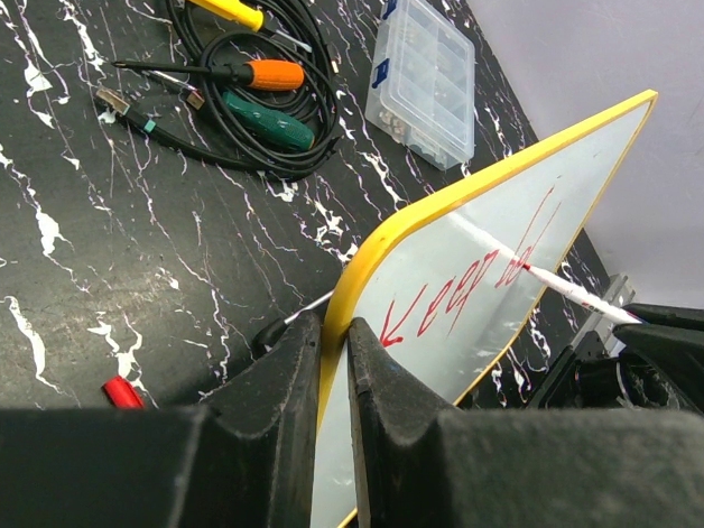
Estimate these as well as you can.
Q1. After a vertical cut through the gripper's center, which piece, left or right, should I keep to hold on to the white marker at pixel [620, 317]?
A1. right

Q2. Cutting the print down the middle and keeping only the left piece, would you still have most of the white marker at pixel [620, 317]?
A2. no

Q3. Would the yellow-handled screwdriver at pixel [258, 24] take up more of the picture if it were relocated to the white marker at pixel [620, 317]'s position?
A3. yes

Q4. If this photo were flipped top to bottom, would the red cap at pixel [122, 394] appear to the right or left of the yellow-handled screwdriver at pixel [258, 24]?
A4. left

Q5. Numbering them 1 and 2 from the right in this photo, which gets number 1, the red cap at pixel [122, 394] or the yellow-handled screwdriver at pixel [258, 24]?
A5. the yellow-handled screwdriver

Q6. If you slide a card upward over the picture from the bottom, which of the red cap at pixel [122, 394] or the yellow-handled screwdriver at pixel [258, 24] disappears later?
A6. the yellow-handled screwdriver

